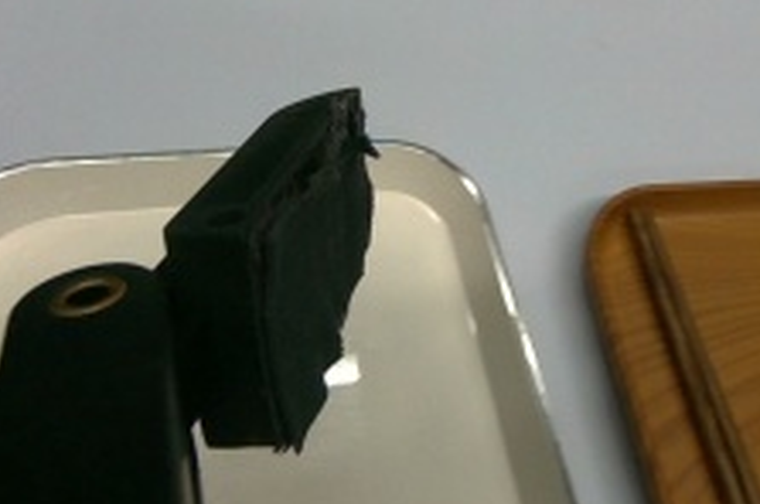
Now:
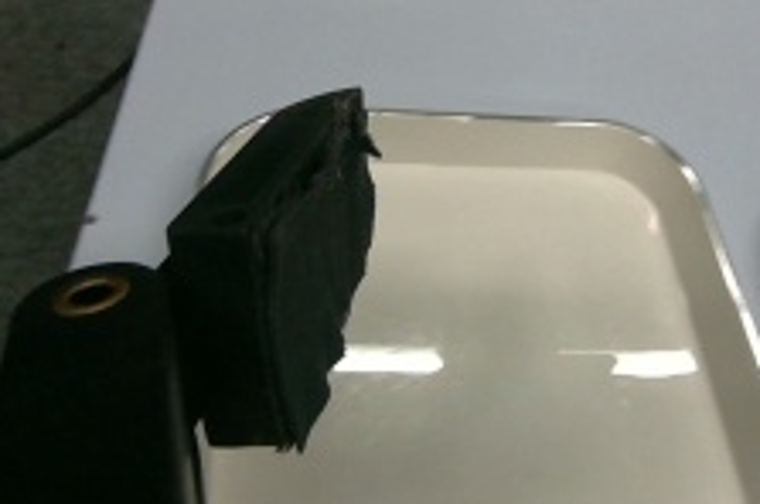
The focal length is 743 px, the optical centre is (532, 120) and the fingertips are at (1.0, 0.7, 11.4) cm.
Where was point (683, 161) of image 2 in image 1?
[463, 173]
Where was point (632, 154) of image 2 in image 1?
[414, 171]
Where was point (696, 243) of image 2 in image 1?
[479, 256]
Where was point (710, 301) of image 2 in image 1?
[491, 314]
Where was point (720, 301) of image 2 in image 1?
[499, 314]
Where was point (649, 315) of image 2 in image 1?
[434, 328]
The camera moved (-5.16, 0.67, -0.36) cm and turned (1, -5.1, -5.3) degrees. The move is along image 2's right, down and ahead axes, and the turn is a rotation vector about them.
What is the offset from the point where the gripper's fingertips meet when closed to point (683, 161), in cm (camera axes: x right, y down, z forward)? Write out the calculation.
Same point in image 1: (463, 173)
Lens distortion: small
With the camera's turn undone = (463, 173) rotated by (-1, 5.1, 5.3) degrees = (524, 182)
Shift in x = 524 - 683 = -159 px
Pixels from centre = 524 - 532 = -8 px
Depth = (focal length × move right - pixels from centre × move ahead) / shift = (743 × (-5.16) - (-8) × (-0.36)) / (-159) = (-3833.88 - 2.88) / (-159) = -3836.76 / (-159) = 24.1 cm
Right of the camera = (x - centre x) × depth / focal length = (683 - 532) × 24.1 / 743 = 4.9 cm
Down from the camera = (y - centre y) × depth / focal length = (161 - 120) × 24.1 / 743 = 1.3 cm
Offset = (right, down, depth) - fingertips = (4.9, 1.3, 24.1) - (1.0, 0.7, 11.4) = (3.9, 0.6, 12.7) cm
Between the fingers? no
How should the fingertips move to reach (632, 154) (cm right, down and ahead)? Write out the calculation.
Same point in image 1: (414, 171)
Lens distortion: small
With the camera's turn undone = (414, 171) rotated by (-1, 5.1, 5.3) degrees = (476, 175)
Shift in x = 476 - 632 = -156 px
Pixels from centre = 476 - 532 = -56 px
Depth = (focal length × move right - pixels from centre × move ahead) / shift = (743 × (-5.16) - (-56) × (-0.36)) / (-156) = (-3833.88 - 20.16) / (-156) = -3854.04 / (-156) = 24.7 cm
Right of the camera = (x - centre x) × depth / focal length = (632 - 532) × 24.7 / 743 = 3.3 cm
Down from the camera = (y - centre y) × depth / focal length = (154 - 120) × 24.7 / 743 = 1.1 cm
Offset = (right, down, depth) - fingertips = (3.3, 1.1, 24.7) - (1.0, 0.7, 11.4) = (2.3, 0.4, 13.3) cm
Between the fingers? no
